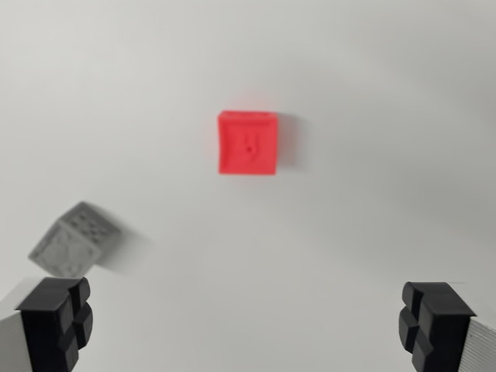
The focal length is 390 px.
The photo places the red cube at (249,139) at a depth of 14.1 inches.
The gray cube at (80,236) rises 1.9 inches from the table.
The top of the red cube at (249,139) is 1.9 inches above the table.
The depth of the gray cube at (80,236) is 15.2 inches.
